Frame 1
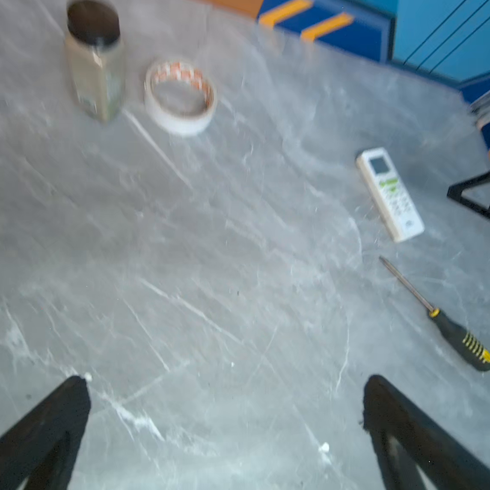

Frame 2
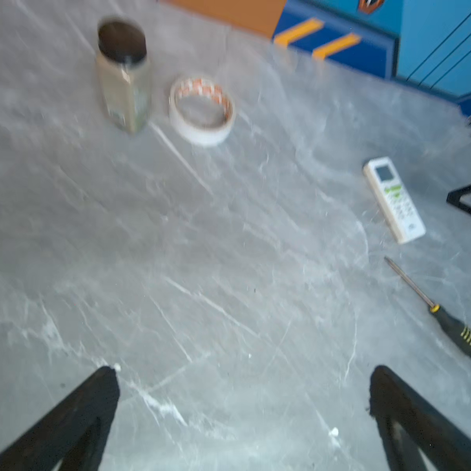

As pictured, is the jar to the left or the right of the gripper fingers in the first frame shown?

Left.

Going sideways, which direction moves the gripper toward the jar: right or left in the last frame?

Left.

